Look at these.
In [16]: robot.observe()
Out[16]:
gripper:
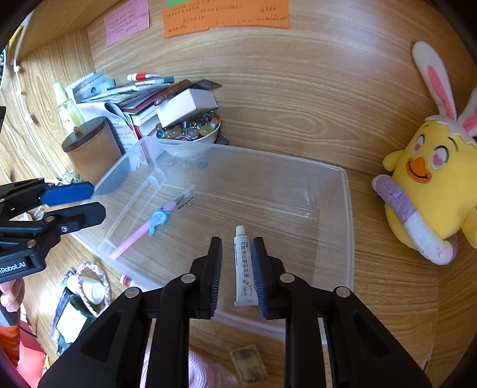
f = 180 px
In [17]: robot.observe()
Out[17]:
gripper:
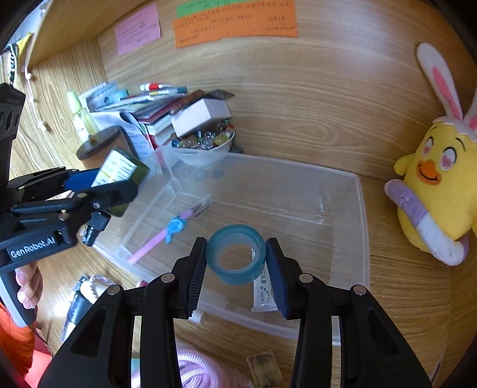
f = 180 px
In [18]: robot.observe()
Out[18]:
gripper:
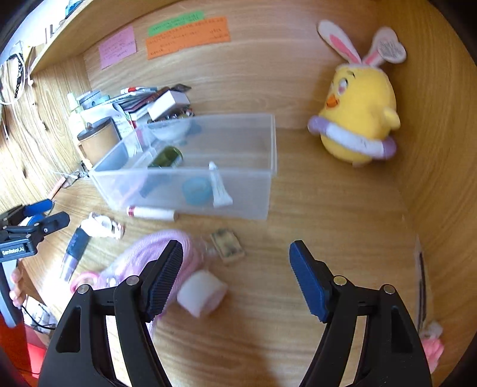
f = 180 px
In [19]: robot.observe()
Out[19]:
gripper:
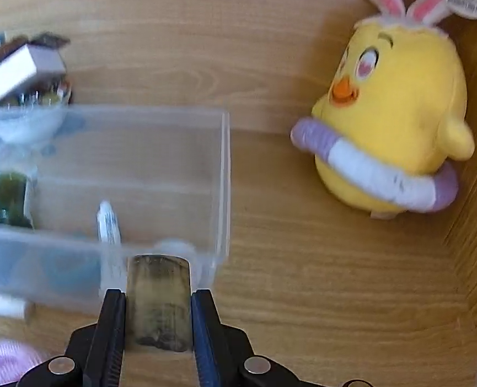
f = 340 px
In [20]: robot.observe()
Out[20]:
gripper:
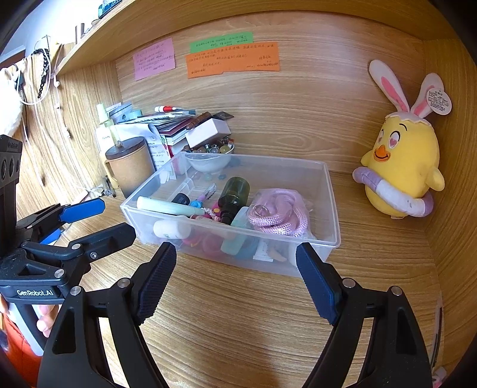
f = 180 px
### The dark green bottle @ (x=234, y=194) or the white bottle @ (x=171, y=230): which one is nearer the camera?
The white bottle.

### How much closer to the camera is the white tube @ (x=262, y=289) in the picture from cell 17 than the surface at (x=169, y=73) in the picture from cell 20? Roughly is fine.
20 cm.

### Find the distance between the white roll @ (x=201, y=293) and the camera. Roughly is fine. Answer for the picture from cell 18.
13 cm.

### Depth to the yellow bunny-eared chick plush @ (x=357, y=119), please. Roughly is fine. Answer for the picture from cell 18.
20 cm.

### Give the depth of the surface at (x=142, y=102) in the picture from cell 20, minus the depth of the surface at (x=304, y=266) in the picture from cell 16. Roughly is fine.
25 cm.

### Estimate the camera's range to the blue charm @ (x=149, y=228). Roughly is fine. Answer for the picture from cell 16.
20 cm.

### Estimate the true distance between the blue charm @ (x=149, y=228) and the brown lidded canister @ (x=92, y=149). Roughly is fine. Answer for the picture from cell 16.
15 cm.

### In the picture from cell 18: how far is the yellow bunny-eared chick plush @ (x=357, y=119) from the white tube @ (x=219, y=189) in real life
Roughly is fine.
21 cm.

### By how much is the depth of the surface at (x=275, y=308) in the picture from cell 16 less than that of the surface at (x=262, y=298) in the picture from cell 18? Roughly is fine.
8 cm.

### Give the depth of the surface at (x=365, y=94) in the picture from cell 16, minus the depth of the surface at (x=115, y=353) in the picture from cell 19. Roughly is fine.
10 cm.

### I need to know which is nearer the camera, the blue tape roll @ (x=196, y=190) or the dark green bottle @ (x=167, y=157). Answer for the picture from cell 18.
The blue tape roll.

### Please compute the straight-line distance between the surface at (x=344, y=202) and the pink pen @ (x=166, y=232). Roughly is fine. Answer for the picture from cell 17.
21 cm.

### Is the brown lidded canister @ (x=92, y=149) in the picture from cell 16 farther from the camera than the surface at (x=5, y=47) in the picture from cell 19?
No.

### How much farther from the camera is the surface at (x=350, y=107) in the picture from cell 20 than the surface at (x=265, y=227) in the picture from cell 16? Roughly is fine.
6 cm.

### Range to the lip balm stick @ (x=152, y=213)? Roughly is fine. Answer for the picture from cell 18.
22 cm.

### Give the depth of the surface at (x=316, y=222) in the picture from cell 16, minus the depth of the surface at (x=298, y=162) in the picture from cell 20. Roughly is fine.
-5 cm.

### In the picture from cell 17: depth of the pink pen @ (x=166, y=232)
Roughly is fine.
21 cm.

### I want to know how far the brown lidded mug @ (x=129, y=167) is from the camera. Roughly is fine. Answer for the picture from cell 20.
30 cm.

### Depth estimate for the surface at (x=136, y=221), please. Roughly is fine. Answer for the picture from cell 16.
23 cm.

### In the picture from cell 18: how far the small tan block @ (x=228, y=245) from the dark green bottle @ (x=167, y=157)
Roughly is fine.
17 cm.

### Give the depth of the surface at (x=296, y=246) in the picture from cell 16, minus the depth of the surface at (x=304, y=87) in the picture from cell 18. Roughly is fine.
-12 cm.

